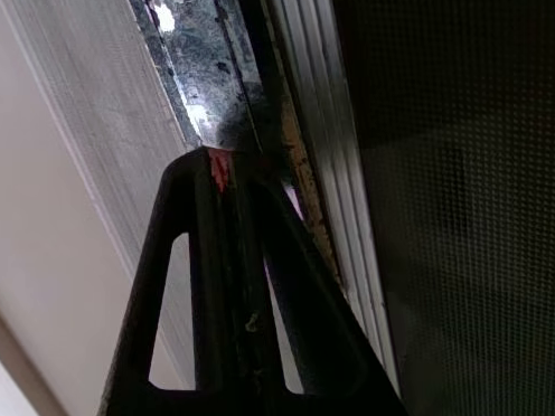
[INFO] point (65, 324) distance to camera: 35 in
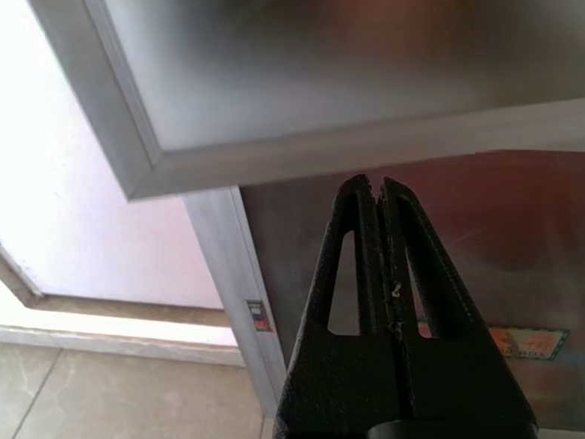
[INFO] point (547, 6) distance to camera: 13 in
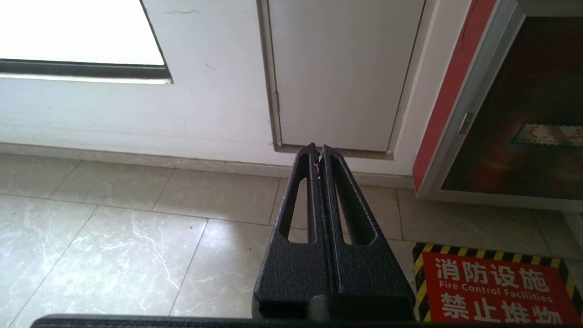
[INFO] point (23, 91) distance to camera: 56 in
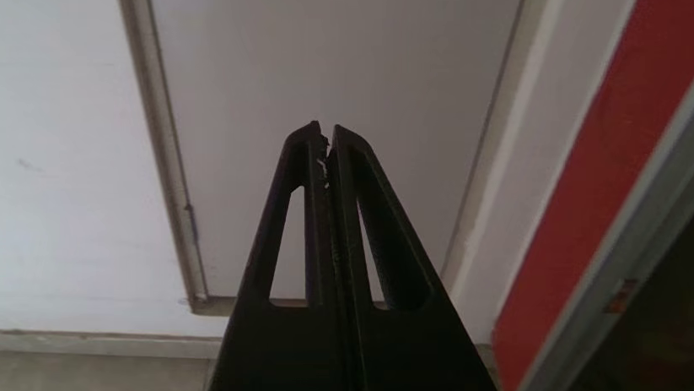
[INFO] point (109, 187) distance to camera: 36 in
